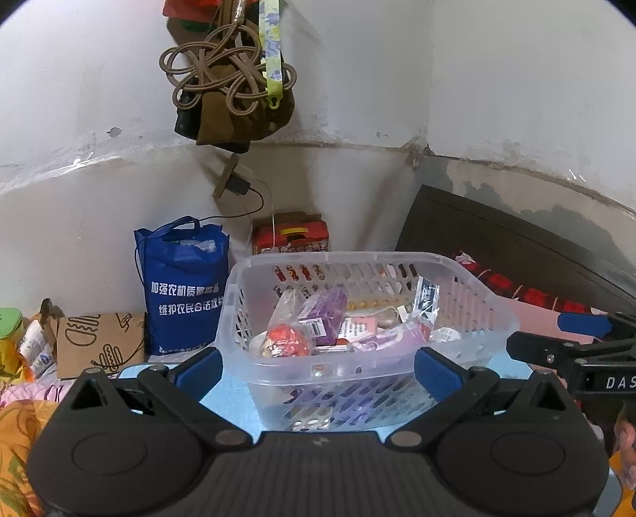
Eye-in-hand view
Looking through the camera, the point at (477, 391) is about 77 mm away.
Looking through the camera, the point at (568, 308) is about 665 mm away.
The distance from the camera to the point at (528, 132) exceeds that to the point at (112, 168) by 154 mm.
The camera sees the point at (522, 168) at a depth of 835 mm.
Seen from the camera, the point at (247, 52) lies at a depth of 484 mm.
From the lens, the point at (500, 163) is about 913 mm away.
